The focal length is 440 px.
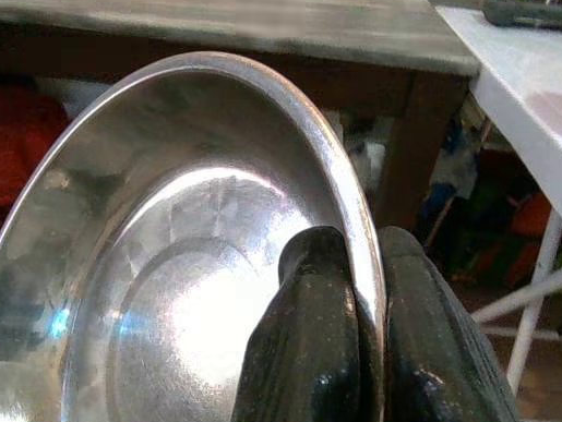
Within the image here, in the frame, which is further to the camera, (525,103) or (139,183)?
(525,103)

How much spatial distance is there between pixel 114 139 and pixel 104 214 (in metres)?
0.034

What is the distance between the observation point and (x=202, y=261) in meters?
0.157

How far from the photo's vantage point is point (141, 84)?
13.4 cm

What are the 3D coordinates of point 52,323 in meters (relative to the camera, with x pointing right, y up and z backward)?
(-0.088, -0.043, -0.175)

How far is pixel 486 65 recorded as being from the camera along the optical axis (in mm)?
520

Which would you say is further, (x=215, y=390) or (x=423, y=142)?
(x=423, y=142)

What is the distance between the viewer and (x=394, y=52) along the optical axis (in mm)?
520

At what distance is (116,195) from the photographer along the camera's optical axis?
0.566ft

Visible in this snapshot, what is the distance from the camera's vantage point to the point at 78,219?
17.3cm

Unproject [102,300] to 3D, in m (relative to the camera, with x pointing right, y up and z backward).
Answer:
(-0.069, -0.035, -0.176)

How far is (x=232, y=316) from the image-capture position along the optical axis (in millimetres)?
141

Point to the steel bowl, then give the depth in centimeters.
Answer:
[165,296], 16.2 centimeters

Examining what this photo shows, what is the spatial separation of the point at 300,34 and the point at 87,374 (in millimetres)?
469

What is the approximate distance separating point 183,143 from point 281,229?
49mm

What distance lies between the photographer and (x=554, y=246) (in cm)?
69.4

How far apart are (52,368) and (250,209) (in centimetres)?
10.1
